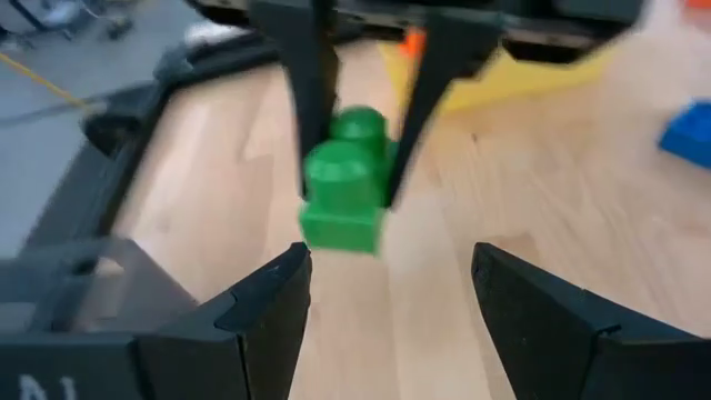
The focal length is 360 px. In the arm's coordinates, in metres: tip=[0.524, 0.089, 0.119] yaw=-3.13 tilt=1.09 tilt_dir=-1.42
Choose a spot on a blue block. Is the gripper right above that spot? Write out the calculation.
Blue block: at (684, 140)
Going straight down, the gripper lands at: (433, 375)
Offset right in the picture ~ 0.175 m
Offset up in the picture ~ 0.119 m
Picture right, in the arm's axes = (cos(yaw), sin(yaw)) = (cos(-3.13), sin(-3.13)) = (-1.000, -0.012)
Picture up, in the arm's axes = (-sin(yaw), cos(yaw)) = (0.012, -1.000)
Move = offset right * picture right + offset up * picture up = 0.175 * (-1.000, -0.012) + 0.119 * (0.012, -1.000) = (-0.174, -0.121) m
Goal = tip + move = (0.524, 0.089) + (-0.174, -0.121) = (0.350, -0.032) m
Distance to move = sqrt((-0.174)**2 + (-0.121)**2) = 0.212 m
Lined up (within 0.02 m)? 0.212 >= 0.02, so no
